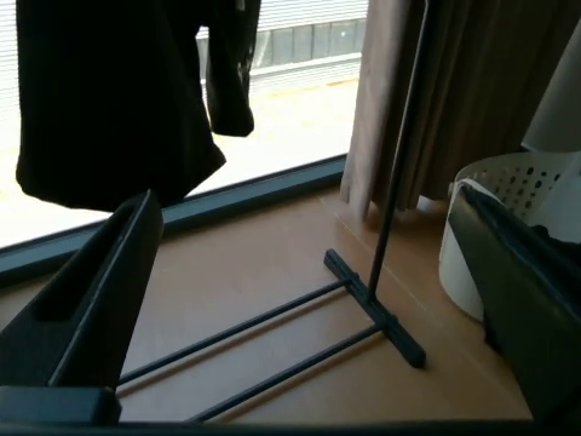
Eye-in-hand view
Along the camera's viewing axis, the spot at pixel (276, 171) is 55.1 in out.
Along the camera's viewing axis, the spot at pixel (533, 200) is 45.0 in out.
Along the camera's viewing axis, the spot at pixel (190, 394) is 32.8 in out.
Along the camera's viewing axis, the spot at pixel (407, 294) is 44.0 in out.
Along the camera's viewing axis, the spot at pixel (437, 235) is 52.2 in out.
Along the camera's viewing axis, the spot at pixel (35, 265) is 42.5 in out.
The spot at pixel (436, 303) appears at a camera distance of 43.2 in.
